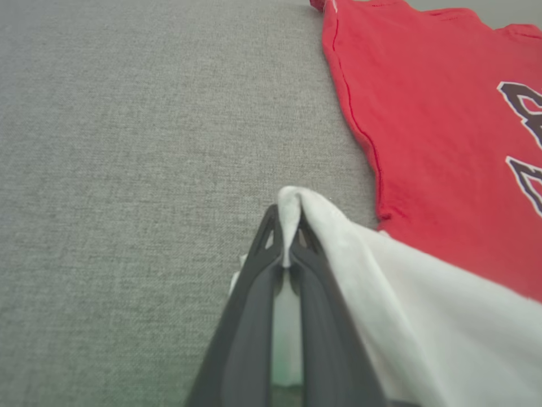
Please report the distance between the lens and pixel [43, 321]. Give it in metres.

approximately 0.093 metres

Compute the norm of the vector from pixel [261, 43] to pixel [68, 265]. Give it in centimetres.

approximately 18.7 centimetres

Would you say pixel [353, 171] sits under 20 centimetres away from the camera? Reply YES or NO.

YES

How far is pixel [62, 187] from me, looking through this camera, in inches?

approximately 4.7 inches

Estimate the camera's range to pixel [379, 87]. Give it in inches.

approximately 6.9 inches

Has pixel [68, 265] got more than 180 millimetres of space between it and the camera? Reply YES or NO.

NO

